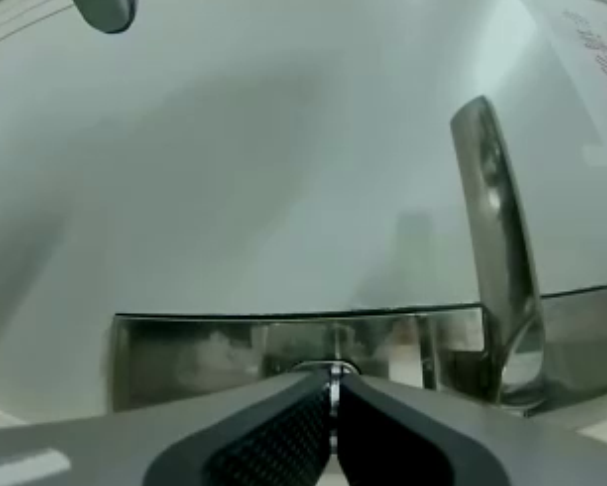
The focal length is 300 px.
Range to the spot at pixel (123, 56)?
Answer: Close to 0.263 m.
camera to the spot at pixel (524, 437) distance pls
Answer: 0.059 m from the camera.
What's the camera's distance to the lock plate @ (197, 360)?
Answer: Its depth is about 0.160 m.
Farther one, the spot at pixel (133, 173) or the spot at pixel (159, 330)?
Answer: the spot at pixel (133, 173)
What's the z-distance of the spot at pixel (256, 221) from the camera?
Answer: Maybe 0.186 m.
